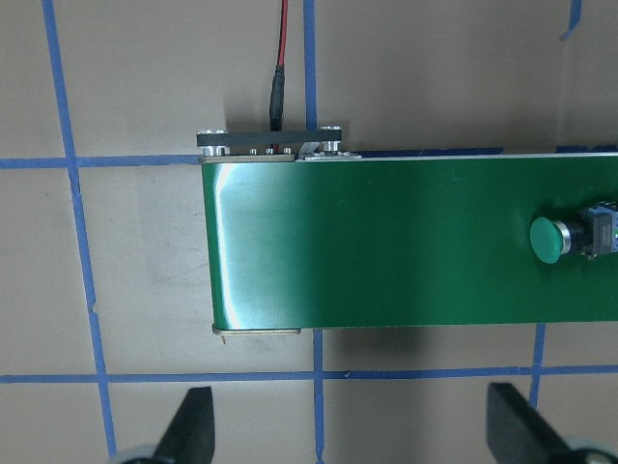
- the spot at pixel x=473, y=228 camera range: 382 millimetres
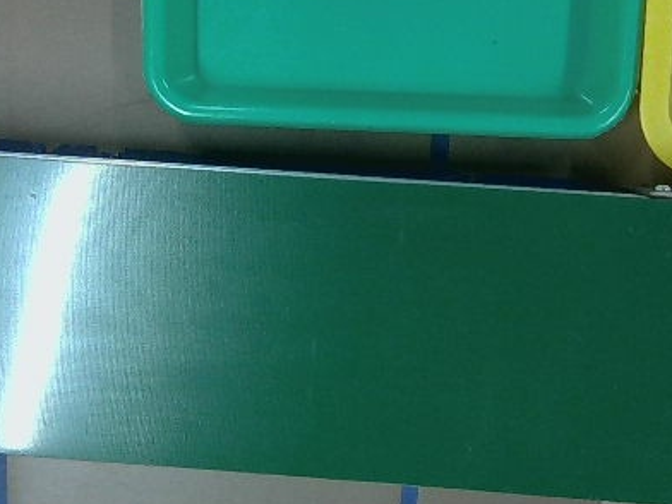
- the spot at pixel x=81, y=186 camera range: 383 millimetres
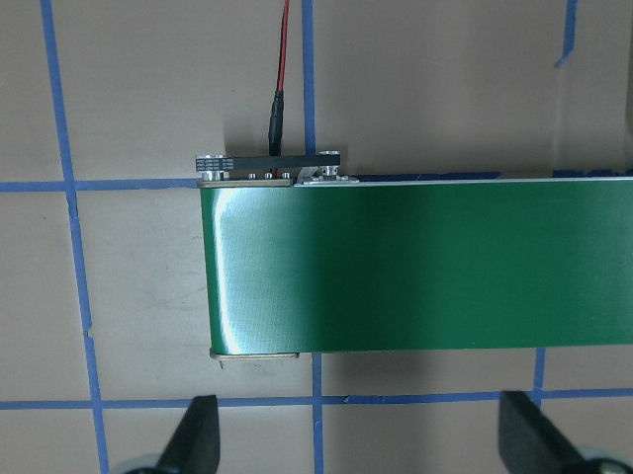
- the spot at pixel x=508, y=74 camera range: 433 millimetres
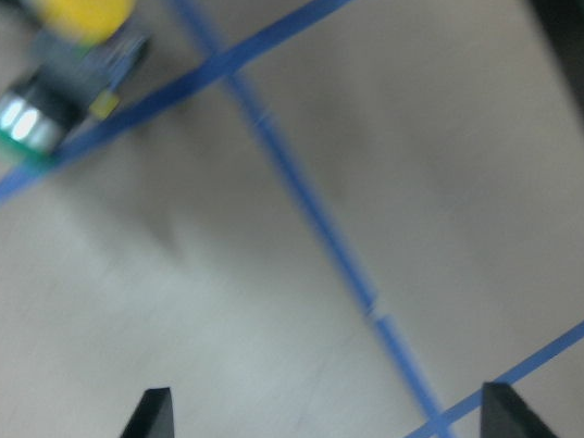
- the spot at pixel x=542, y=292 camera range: 296 millimetres
